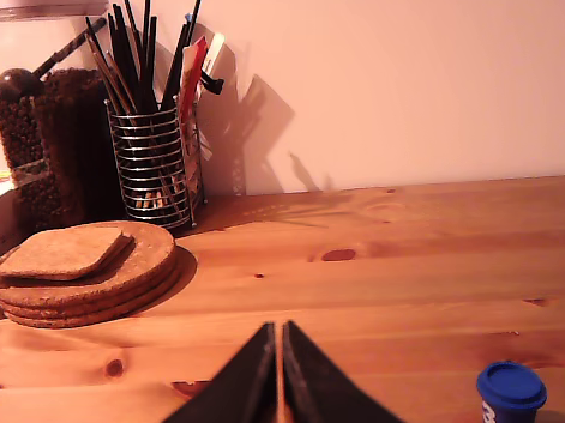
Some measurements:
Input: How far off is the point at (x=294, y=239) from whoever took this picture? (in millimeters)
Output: ~552 mm
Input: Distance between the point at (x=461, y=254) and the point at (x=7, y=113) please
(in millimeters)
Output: ~438 mm
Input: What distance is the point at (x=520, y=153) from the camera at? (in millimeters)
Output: ~685 mm
